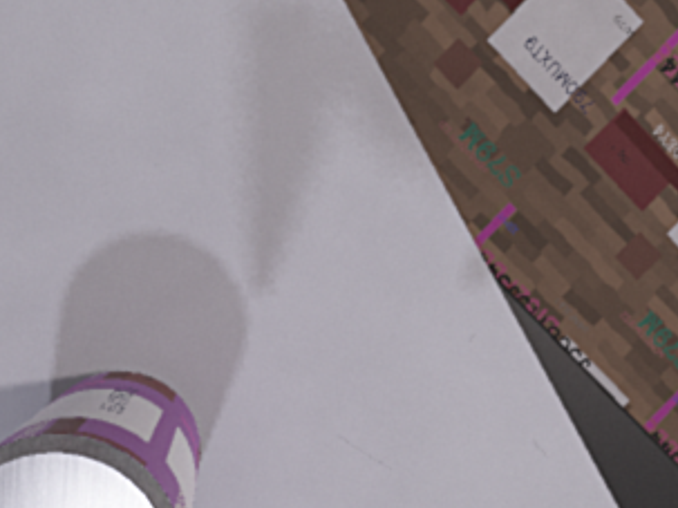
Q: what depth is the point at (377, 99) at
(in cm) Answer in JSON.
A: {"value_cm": 32}
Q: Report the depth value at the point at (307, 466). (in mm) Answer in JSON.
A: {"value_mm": 313}
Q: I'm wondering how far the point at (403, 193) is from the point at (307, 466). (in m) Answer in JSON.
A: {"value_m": 0.12}
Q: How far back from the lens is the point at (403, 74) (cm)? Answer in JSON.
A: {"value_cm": 98}
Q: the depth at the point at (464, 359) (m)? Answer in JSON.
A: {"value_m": 0.32}
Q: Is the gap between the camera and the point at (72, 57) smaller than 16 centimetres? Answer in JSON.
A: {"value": false}
